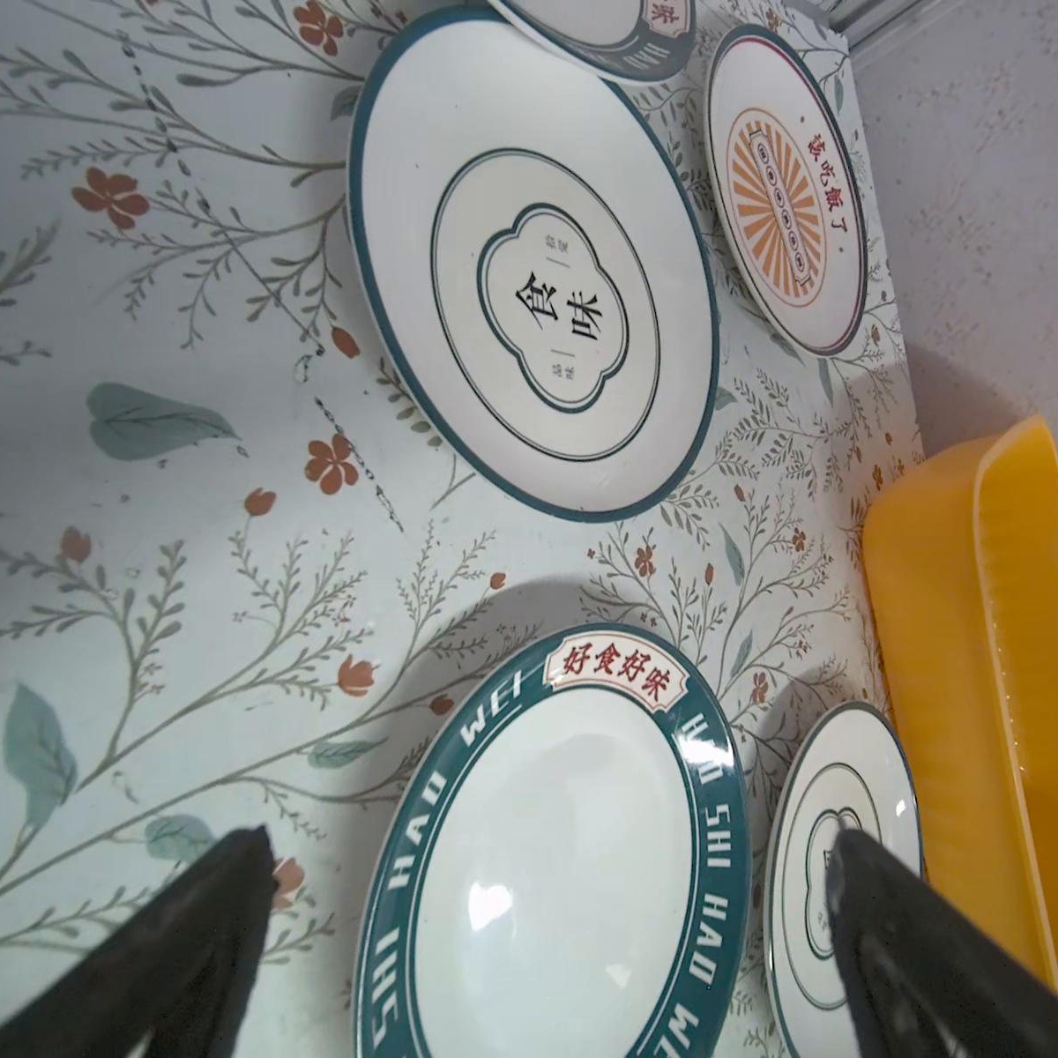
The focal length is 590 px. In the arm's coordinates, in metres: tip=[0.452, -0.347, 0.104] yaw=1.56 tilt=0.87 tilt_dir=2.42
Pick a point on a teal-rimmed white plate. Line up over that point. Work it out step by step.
Teal-rimmed white plate: pixel (629, 41)
Spot straight below the gripper: (326, 756)
Error right in the picture ≈ 0.113 m
Error up in the picture ≈ 0.277 m
Picture right, in the arm's axes = (cos(yaw), sin(yaw)) = (cos(1.56), sin(1.56)) = (0.011, 1.000)
Picture up, in the arm's axes = (-sin(yaw), cos(yaw)) = (-1.000, 0.011)
Move = error right × picture right + error up × picture up = 0.113 × (0.011, 1.000) + 0.277 × (-1.000, 0.011) = (-0.276, 0.116) m
Goal = tip + move = (0.452, -0.347) + (-0.276, 0.116) = (0.176, -0.231) m
Distance to move = √((-0.276)² + 0.116²) = 0.299 m
Lined up before moving (within 0.02 m)? 0.299 ≥ 0.02, so no
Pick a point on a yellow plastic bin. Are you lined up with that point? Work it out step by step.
Yellow plastic bin: pixel (976, 597)
Spot straight below the gripper: (326, 756)
Error right in the picture ≈ 0.341 m
Error up in the picture ≈ 0.047 m
Picture right, in the arm's axes = (cos(yaw), sin(yaw)) = (cos(1.56), sin(1.56)) = (0.011, 1.000)
Picture up, in the arm's axes = (-sin(yaw), cos(yaw)) = (-1.000, 0.011)
Move = error right × picture right + error up × picture up = 0.341 × (0.011, 1.000) + 0.047 × (-1.000, 0.011) = (-0.043, 0.342) m
Goal = tip + move = (0.452, -0.347) + (-0.043, 0.342) = (0.409, -0.005) m
Distance to move = √((-0.043)² + 0.342²) = 0.345 m
Lined up (within 0.02 m)? 0.345 ≥ 0.02, so no
